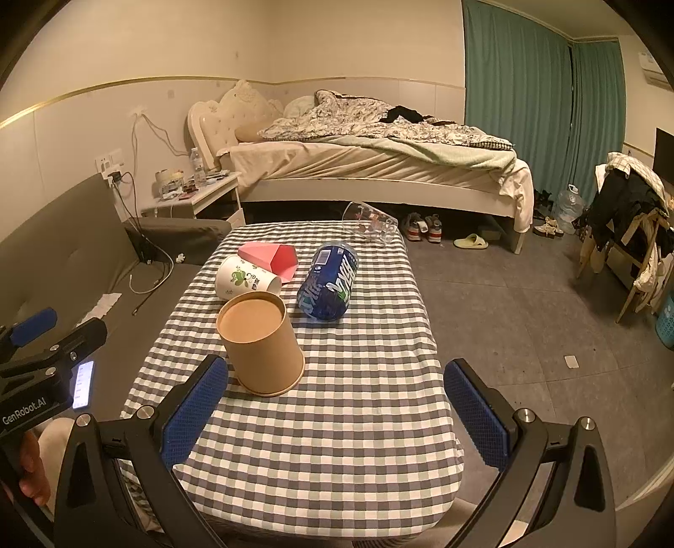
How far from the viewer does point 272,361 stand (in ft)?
0.79

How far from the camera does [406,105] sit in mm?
2191

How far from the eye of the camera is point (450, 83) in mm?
1936

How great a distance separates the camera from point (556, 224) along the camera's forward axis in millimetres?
1655

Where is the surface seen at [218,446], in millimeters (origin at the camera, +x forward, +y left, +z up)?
(210, 123, -169)

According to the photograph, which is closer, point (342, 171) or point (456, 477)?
point (456, 477)

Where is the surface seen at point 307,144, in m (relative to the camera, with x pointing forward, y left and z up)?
(1.331, 0.168, 0.788)

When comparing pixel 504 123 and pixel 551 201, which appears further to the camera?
pixel 551 201

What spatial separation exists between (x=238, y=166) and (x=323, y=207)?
0.67m

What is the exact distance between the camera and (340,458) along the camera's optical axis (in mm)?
207

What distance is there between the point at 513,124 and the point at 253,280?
324.7cm

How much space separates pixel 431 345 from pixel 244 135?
5.933 ft

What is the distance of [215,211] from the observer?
1.32m

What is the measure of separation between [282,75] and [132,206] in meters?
2.25

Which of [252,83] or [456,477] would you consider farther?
[252,83]

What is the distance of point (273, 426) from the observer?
0.769 feet

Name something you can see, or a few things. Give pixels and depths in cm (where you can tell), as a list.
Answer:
- white leaf-print cup (245, 281): 34.2 cm
- clear glass (371, 224)
- nightstand (198, 198): 102.2 cm

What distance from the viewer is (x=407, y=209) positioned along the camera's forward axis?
5.339 feet
